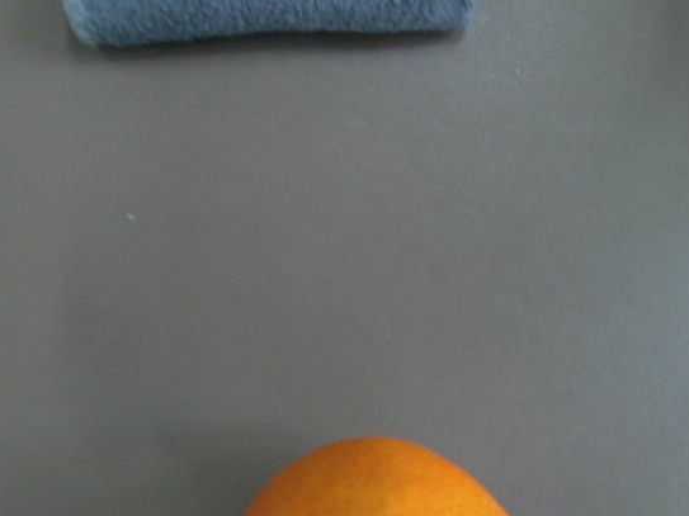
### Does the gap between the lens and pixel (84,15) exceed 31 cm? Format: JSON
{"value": false}

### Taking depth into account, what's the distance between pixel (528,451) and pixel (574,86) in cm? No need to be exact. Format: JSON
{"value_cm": 11}

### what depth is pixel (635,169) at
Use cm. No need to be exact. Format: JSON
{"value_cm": 18}

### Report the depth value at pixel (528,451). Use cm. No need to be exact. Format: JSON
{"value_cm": 17}

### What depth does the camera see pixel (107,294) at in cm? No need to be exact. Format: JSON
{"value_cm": 18}

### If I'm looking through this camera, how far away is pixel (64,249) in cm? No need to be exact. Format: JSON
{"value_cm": 18}

